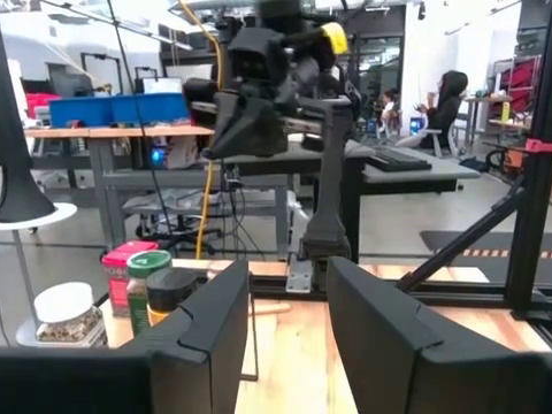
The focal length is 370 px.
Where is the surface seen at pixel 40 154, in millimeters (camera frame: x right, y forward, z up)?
(-2079, 3179, 463)

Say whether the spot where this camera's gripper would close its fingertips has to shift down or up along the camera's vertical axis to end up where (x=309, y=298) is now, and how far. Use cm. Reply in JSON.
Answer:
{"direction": "down", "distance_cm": 17.0}

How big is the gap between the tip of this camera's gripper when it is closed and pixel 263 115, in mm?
307

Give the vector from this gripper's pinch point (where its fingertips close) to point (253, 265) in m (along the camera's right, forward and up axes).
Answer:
(-0.063, 0.828, -0.126)

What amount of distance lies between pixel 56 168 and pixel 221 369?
11.605 feet

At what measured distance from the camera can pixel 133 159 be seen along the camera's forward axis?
110.71 inches

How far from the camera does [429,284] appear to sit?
83.6 centimetres

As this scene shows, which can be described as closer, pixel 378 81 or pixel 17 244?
pixel 17 244

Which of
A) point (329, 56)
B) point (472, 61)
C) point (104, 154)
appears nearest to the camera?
point (329, 56)

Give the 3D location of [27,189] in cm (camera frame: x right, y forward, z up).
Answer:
(-118.9, 171.2, 8.6)

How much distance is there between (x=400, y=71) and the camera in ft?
16.771

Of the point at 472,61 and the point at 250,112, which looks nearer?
the point at 250,112

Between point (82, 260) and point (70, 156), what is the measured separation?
2.926 feet

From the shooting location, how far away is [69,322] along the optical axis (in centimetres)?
29.4

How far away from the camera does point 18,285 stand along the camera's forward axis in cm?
242.6

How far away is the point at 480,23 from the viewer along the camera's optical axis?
5106 mm

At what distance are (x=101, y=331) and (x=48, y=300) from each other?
5.4cm

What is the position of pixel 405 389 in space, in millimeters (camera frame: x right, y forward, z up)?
(22, 64, -31)

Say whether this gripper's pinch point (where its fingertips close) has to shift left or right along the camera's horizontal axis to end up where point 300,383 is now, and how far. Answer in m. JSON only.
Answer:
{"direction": "right", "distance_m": 0.031}

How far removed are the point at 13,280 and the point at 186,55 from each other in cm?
325.4

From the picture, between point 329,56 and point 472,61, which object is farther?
point 472,61

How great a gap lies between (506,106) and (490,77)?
48.5cm

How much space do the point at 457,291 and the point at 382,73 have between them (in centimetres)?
485.7

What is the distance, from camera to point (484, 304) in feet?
2.508

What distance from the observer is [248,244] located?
296.3cm

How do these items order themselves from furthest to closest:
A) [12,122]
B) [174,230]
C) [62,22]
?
[62,22], [174,230], [12,122]

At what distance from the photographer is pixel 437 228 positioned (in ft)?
11.334
